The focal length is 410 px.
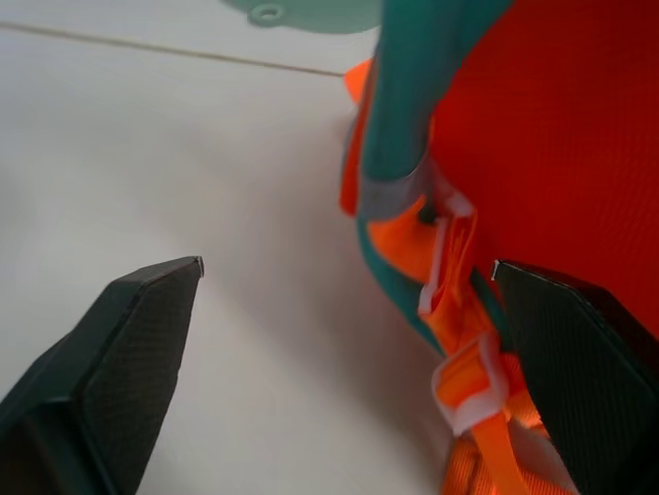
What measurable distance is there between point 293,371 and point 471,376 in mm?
96

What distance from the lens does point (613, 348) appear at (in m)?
0.063

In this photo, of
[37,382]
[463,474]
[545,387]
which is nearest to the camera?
[37,382]

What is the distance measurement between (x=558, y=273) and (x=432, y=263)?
0.172 ft

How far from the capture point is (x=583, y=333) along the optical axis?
6.9 centimetres

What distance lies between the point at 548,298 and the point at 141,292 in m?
0.077

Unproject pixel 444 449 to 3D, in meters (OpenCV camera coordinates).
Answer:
(0.053, 0.089, 0.179)

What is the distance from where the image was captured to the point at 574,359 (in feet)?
0.233

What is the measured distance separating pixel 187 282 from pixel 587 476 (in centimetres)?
8.8

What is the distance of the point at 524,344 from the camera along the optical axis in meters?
0.089

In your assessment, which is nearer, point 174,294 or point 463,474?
point 174,294

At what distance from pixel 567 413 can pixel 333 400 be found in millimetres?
135

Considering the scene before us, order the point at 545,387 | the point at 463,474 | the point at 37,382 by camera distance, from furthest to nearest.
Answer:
1. the point at 463,474
2. the point at 545,387
3. the point at 37,382

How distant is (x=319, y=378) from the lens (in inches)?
7.76

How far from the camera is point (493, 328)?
0.436 feet

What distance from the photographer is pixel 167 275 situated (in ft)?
0.276

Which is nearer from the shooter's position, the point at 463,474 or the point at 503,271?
the point at 503,271

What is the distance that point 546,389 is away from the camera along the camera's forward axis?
0.079 meters

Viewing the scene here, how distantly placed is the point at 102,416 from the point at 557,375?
7.8 centimetres

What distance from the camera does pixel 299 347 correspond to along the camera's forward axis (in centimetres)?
20.1

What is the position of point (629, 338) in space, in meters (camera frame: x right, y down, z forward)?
(0.048, 0.014, 0.063)

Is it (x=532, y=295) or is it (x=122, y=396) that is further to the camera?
(x=532, y=295)

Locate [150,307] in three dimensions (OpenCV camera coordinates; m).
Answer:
(-0.031, 0.011, 0.073)
